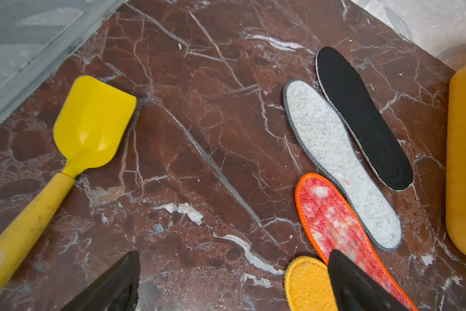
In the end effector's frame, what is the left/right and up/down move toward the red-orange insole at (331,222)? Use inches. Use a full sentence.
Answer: It's 4.9 in to the right and 3.7 in down in the gripper's frame.
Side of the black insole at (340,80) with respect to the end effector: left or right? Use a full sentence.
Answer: In the photo, the black insole at (340,80) is found to the right of the gripper.
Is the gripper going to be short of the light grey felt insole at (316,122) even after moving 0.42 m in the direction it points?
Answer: No
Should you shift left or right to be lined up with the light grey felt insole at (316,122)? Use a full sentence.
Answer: The light grey felt insole at (316,122) lies to the gripper's right.
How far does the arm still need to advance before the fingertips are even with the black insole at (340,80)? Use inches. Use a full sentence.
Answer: Projected onto the approach axis, the distance from the fingertips to the black insole at (340,80) comes to 10.2 in.
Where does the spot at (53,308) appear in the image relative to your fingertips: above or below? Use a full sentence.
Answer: In the image, the spot at (53,308) is below the fingertips.
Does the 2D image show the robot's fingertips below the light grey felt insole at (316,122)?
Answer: Yes.
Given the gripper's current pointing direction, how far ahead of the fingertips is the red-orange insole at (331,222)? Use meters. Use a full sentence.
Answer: In the gripper's forward direction, the gap from the tips to the red-orange insole at (331,222) measures 0.116 m.
